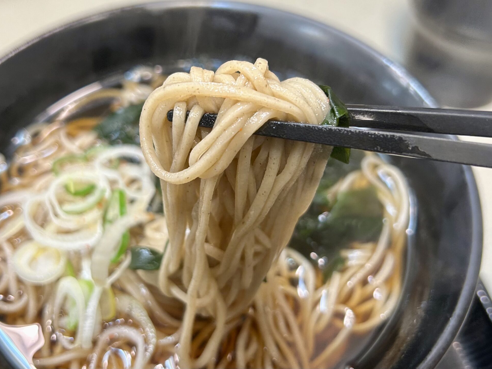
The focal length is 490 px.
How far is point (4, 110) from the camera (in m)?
0.229
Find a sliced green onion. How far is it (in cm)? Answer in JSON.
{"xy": [113, 215], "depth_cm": 21.3}
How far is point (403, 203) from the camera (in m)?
0.226
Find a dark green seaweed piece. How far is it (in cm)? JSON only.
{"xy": [337, 121], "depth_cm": 13.7}
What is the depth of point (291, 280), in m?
0.211
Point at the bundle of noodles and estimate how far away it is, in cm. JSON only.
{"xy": [228, 188], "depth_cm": 15.3}
